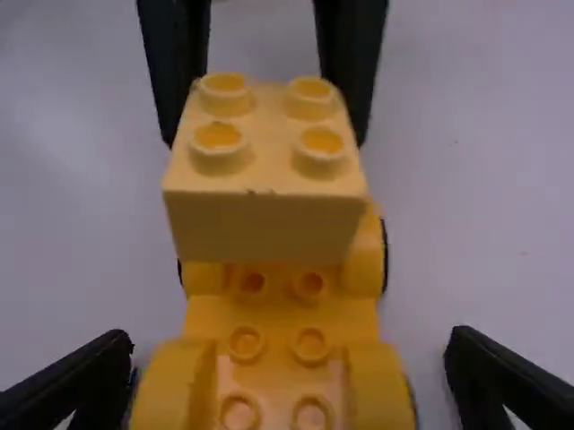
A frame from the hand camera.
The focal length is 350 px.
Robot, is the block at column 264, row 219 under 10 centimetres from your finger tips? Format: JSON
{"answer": true}
